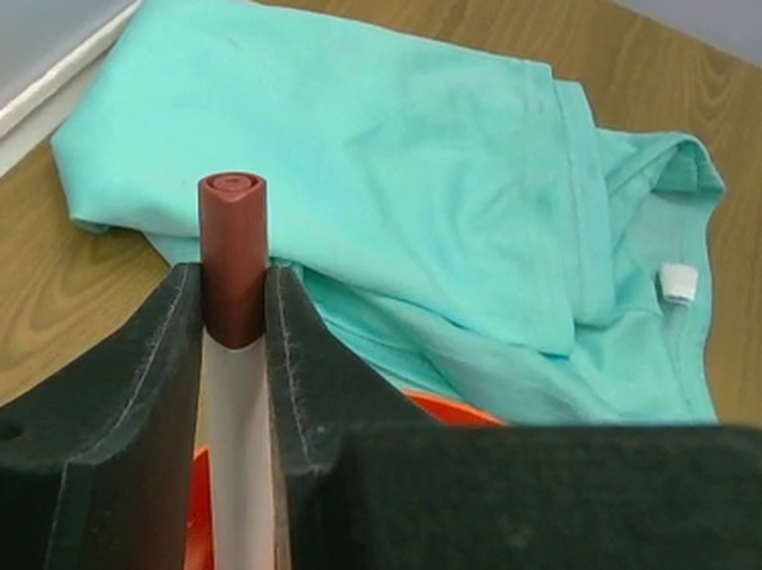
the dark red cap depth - 5.5in.
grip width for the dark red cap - 0.5in.
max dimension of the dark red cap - 1.3in.
